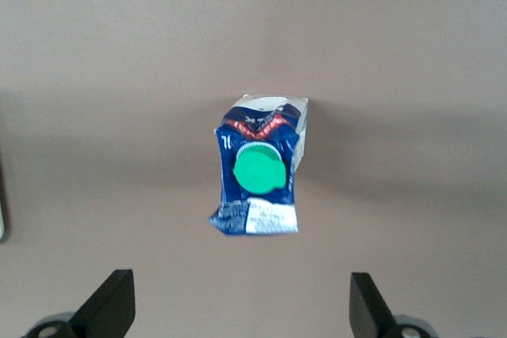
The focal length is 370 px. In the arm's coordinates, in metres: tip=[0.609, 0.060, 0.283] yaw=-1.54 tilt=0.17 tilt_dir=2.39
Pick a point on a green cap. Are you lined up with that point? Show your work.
Green cap: at (260, 172)
Spot straight below the gripper: (268, 204)
Error right in the picture ≈ -0.004 m
Error up in the picture ≈ 0.024 m
Picture right, in the arm's axes = (cos(yaw), sin(yaw)) = (cos(-1.54), sin(-1.54)) = (0.031, -1.000)
Picture up, in the arm's axes = (-sin(yaw), cos(yaw)) = (1.000, 0.031)
Move = error right × picture right + error up × picture up = -0.004 × (0.031, -1.000) + 0.024 × (1.000, 0.031) = (0.024, 0.005) m
Target = tip + move = (0.609, 0.060) + (0.024, 0.005) = (0.633, 0.065) m
Length of the move = √(0.024² + 0.005²) = 0.025 m
Lined up (within 0.02 m)? 0.025 ≥ 0.02, so no
